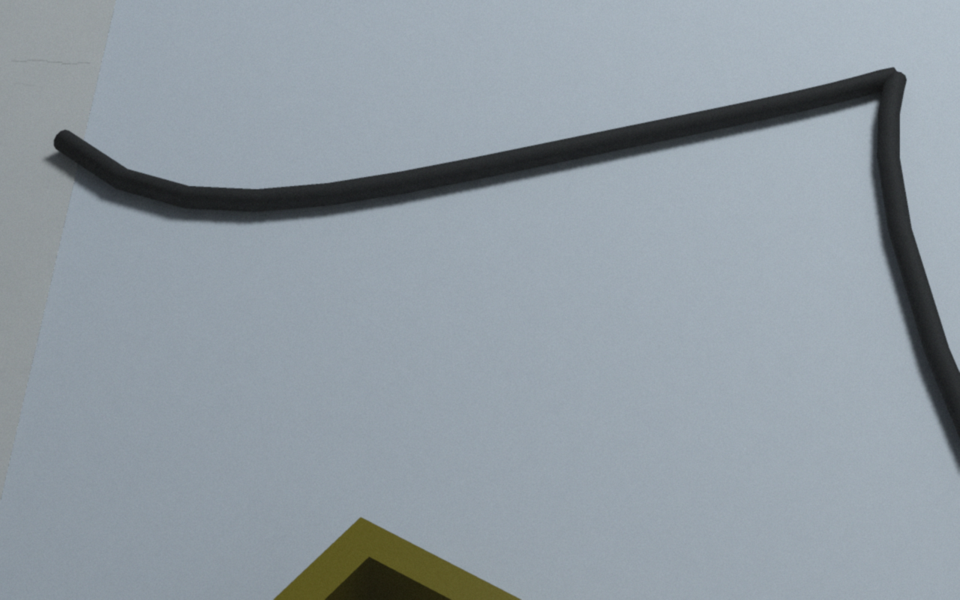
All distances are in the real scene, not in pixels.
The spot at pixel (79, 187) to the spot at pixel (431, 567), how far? 0.149 m
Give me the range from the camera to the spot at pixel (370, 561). 0.379 m
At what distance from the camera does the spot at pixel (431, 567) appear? 0.377 m
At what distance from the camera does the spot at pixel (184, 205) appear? 0.476 m
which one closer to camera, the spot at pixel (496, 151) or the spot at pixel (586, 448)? The spot at pixel (586, 448)
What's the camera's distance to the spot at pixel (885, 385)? 0.440 m
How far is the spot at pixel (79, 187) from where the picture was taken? 0.483 m
